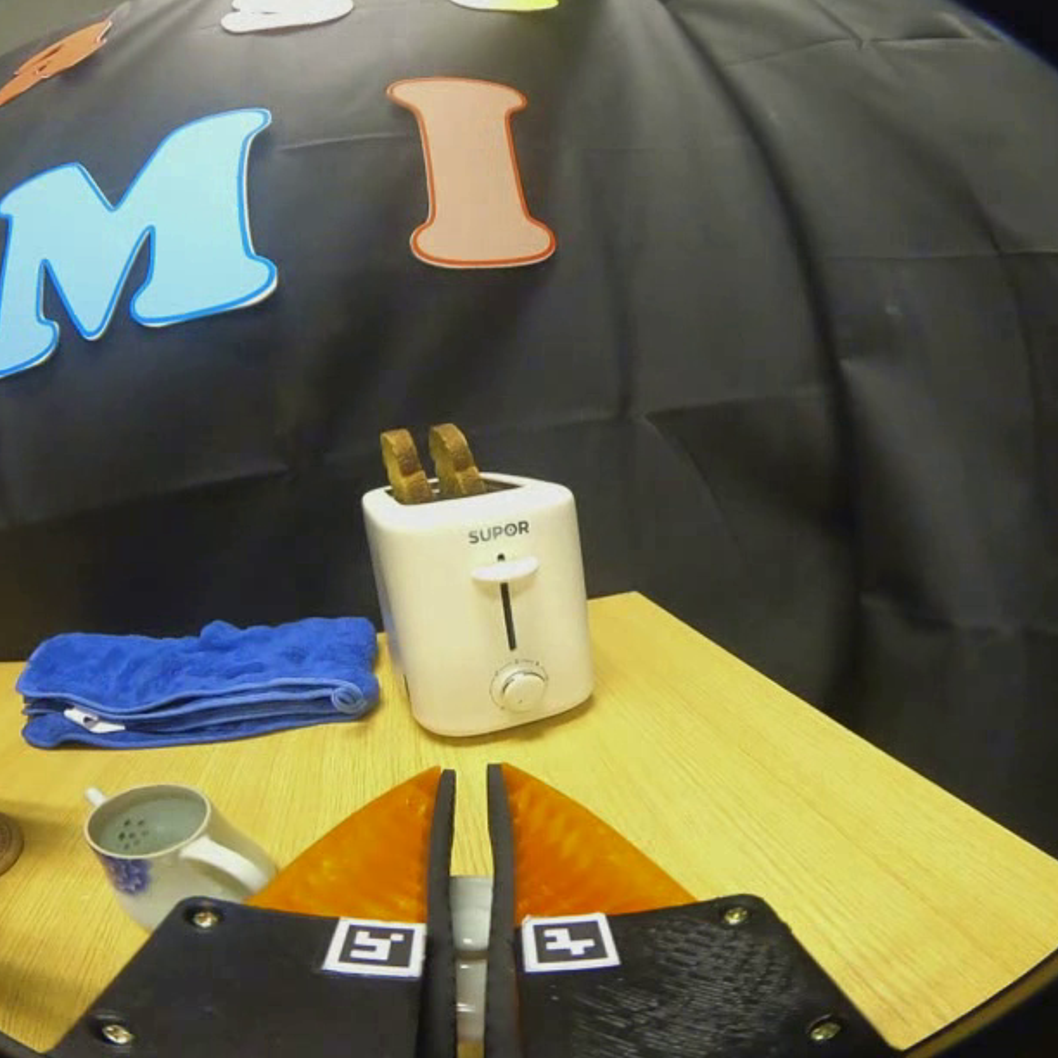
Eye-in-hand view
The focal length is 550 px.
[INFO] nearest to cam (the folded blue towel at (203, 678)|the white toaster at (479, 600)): white toaster
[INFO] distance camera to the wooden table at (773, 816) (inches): 7.8
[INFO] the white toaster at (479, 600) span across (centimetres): 12.4
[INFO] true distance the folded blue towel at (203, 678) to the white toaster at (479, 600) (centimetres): 23.7
